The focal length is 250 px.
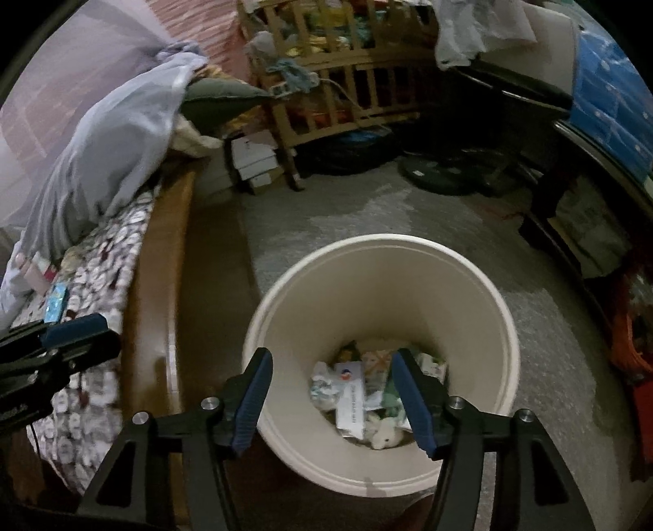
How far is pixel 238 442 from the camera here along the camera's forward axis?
64 mm

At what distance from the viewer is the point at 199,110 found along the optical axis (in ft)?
0.992

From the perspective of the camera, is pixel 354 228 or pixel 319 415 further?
pixel 354 228

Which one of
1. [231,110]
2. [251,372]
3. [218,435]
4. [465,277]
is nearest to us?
[218,435]

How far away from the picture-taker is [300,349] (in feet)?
1.080

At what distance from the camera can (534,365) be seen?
0.457 metres

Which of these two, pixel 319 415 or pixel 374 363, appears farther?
pixel 374 363

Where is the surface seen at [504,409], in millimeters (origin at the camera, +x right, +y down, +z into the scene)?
(148, 101, 156)

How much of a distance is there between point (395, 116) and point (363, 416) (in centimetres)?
104.4

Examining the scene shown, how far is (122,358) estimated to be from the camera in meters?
0.156

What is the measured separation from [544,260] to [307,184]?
0.964m

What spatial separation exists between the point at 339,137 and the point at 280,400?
0.962m

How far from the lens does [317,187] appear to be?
3.219 ft

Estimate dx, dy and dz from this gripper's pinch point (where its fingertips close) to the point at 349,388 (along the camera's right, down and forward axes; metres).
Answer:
(0.032, 0.119, 0.248)

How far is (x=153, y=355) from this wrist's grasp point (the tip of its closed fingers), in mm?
138

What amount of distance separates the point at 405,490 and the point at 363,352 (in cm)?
28.6

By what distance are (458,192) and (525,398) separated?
74.4cm

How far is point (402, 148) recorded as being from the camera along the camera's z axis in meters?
0.942

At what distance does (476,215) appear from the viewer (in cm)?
75.2

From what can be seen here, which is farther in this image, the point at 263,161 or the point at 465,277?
the point at 263,161

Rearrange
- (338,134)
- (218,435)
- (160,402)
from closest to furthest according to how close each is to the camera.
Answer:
(218,435), (160,402), (338,134)

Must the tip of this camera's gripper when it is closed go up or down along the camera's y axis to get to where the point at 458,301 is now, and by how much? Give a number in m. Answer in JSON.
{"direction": "up", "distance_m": 0.023}

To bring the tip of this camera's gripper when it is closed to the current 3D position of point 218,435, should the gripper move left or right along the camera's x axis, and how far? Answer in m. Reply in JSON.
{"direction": "left", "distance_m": 0.034}

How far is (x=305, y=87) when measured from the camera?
636 mm

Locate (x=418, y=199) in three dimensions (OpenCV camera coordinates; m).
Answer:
(0.332, -0.332, 0.842)

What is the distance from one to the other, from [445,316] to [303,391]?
222 millimetres

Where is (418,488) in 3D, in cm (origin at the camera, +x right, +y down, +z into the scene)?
(6.9, 15.3, 13.9)
